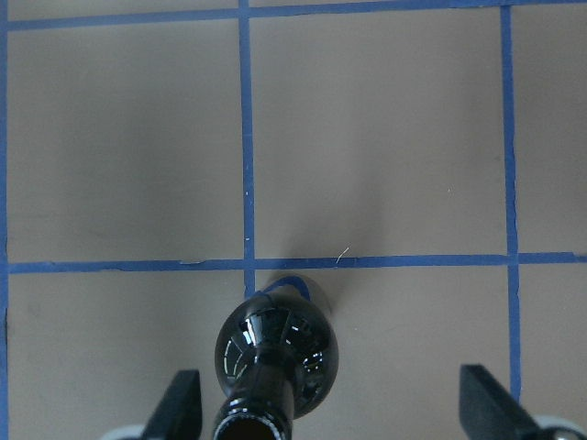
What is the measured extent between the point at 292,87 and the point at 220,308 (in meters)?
0.219

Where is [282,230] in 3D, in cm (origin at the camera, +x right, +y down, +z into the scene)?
(-1.5, 1.3, 39.8)

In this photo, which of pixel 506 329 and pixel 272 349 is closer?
pixel 272 349

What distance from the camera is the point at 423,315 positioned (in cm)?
38.9

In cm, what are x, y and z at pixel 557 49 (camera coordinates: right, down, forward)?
(23.8, -15.5, 38.9)

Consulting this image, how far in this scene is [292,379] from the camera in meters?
0.208

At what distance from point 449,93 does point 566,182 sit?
5.25 inches

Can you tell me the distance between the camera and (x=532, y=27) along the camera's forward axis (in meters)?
0.390

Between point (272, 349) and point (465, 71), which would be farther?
point (465, 71)

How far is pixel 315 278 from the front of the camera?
0.395 meters

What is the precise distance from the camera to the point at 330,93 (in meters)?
0.399

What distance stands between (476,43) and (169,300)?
14.77 inches

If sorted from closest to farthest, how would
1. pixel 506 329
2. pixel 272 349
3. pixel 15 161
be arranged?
1. pixel 272 349
2. pixel 506 329
3. pixel 15 161

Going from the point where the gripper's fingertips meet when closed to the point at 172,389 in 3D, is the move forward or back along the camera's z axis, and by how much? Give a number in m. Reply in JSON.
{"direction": "back", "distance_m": 0.030}

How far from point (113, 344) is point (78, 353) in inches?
1.40

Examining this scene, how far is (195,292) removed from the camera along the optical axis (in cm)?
40.1

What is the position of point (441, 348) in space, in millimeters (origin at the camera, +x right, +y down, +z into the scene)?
(131, 121, 388)

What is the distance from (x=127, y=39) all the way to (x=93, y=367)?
317 mm

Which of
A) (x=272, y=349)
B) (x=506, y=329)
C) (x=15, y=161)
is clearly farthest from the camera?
(x=15, y=161)

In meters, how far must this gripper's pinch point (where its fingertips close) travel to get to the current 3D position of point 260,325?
0.083

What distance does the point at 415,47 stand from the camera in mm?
396

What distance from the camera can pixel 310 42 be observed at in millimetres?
401

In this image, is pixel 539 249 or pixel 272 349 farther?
pixel 539 249

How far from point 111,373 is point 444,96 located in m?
0.408

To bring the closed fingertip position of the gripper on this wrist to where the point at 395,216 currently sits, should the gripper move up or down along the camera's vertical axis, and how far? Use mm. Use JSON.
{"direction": "up", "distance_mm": 60}

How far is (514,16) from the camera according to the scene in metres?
0.391

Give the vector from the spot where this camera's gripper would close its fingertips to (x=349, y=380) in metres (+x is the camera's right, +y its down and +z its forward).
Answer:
(0.036, 0.091, 0.232)
